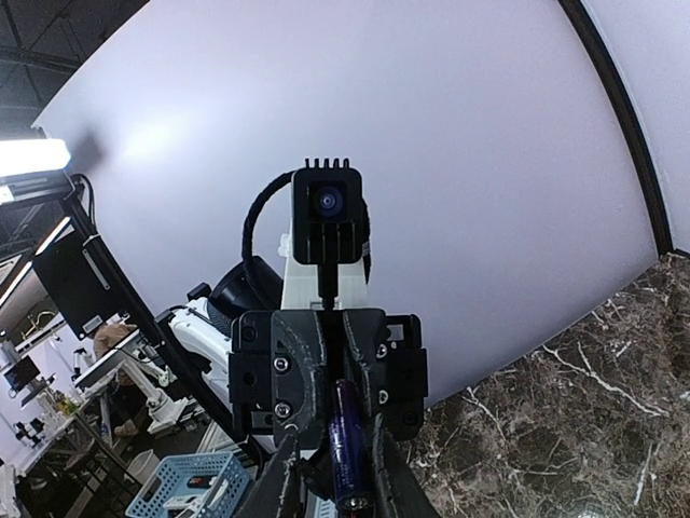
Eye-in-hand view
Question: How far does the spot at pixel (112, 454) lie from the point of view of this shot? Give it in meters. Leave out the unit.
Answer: 2.263

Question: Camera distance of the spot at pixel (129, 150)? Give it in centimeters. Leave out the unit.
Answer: 58.5

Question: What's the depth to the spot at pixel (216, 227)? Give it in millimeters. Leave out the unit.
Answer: 618

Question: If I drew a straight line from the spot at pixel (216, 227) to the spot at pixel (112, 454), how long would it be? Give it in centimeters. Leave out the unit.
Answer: 275.8

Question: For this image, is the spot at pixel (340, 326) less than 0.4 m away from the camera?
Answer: yes

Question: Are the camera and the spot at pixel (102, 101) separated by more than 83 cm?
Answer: no

